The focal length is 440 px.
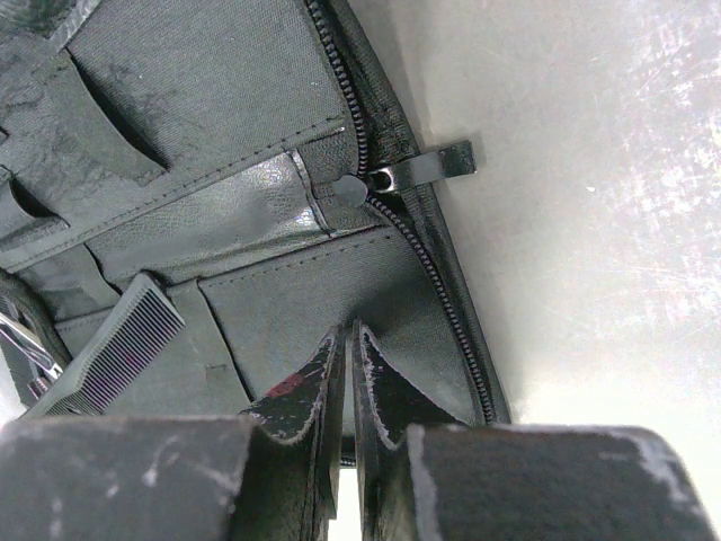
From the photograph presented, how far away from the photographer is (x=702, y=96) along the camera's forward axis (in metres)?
0.095

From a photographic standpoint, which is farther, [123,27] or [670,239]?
[123,27]

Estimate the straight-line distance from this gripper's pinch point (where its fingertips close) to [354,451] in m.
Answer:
0.058

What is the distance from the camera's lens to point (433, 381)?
0.146 meters

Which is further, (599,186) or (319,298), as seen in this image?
(319,298)

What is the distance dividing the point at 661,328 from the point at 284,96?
12.1 cm

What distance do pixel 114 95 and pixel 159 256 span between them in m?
0.060

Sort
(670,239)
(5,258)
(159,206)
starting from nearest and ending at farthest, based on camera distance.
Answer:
1. (670,239)
2. (159,206)
3. (5,258)

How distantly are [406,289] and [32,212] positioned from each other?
15.6 cm

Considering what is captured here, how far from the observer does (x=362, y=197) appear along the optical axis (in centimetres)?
12.6

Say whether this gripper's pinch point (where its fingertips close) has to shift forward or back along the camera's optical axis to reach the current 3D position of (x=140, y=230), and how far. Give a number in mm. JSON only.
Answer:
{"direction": "forward", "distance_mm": 20}

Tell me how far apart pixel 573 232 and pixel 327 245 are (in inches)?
2.82

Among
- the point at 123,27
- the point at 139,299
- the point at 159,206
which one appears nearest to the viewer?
the point at 123,27

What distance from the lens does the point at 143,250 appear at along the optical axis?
175mm

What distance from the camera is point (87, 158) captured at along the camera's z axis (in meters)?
0.155

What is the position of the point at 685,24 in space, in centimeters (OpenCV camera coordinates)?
(6.8, -5.3, 9.2)

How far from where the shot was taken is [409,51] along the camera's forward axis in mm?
116

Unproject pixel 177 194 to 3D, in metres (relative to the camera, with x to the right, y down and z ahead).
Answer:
(-0.064, -0.028, 0.153)

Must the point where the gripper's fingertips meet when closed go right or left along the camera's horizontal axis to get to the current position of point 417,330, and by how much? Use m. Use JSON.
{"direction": "right", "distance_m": 0.022}

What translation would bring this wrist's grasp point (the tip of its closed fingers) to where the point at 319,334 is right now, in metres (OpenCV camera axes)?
(-0.011, 0.001, 0.007)

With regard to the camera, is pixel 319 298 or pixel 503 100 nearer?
pixel 503 100

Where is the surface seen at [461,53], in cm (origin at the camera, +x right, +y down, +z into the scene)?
(2.6, -5.6, 11.1)

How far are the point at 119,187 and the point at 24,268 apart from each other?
0.093 meters

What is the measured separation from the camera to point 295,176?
0.133 metres

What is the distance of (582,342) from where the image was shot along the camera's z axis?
127 mm

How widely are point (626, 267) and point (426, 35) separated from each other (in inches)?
3.14

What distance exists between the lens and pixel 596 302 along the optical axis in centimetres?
12.1
